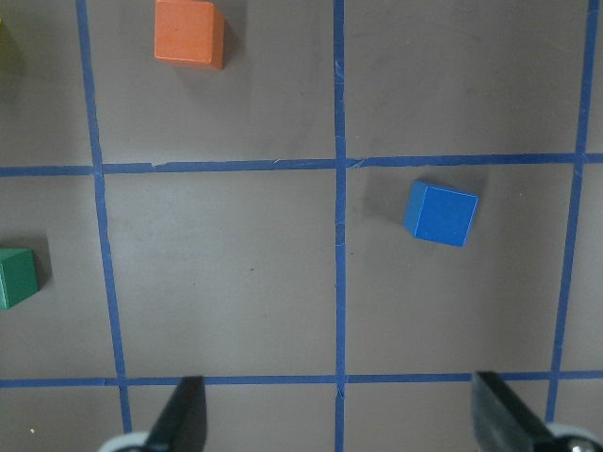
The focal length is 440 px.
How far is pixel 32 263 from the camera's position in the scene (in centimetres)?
45.9

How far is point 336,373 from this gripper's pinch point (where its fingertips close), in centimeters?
34.2

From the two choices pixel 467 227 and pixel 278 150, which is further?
pixel 278 150

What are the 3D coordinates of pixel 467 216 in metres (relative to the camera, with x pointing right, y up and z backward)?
(0.148, 0.009, -0.395)

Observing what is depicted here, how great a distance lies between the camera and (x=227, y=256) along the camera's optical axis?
45.8 centimetres

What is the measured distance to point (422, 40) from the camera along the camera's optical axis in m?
0.411

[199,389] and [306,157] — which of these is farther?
[306,157]

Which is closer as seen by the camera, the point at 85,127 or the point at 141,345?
the point at 85,127

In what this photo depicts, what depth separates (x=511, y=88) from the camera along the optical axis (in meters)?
0.418

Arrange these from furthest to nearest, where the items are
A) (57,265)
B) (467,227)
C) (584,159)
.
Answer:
(57,265) > (584,159) > (467,227)

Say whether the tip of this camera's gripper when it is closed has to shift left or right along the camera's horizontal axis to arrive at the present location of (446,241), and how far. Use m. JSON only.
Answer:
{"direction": "right", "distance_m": 0.118}

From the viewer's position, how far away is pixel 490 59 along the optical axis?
41.3 centimetres

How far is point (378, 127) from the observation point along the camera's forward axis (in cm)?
42.8

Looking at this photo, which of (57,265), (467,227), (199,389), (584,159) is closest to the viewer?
(199,389)

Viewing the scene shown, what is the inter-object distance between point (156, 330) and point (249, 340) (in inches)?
3.97

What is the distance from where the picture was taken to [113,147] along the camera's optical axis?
43.5 centimetres

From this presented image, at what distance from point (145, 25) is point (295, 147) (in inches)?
7.09

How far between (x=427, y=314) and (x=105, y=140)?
0.375 meters

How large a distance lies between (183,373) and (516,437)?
1.422ft

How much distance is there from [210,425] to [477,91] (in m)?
0.456

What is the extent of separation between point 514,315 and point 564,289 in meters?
0.058

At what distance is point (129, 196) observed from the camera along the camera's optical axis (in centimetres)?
44.6

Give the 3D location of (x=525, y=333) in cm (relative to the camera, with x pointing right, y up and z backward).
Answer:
(23.9, -11.6, -47.2)

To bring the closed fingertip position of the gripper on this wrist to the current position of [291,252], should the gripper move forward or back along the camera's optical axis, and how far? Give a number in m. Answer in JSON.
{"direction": "forward", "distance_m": 0.296}

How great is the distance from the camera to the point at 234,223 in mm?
450

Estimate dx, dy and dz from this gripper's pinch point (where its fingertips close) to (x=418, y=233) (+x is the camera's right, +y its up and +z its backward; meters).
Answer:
(0.093, 0.051, -0.240)

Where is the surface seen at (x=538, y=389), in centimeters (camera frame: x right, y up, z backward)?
(26.1, -18.2, -48.6)
